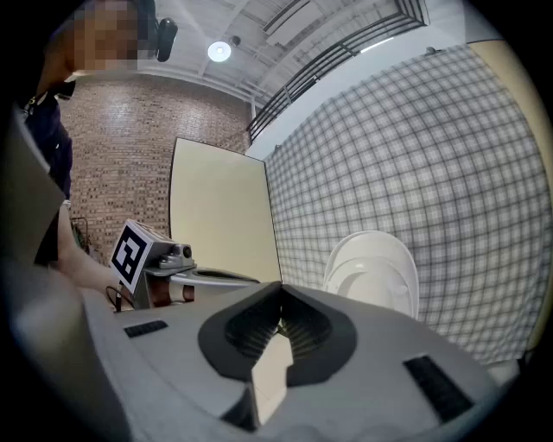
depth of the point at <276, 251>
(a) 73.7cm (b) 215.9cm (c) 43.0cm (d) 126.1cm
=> d
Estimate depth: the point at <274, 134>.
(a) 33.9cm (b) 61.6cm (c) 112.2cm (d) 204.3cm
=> d
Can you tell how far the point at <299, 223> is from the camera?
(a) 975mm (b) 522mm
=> a
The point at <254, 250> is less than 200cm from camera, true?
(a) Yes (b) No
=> a
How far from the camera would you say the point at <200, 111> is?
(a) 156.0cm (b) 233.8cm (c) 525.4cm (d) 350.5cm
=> b
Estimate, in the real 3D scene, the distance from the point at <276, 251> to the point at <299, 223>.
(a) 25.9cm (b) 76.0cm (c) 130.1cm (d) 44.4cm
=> d
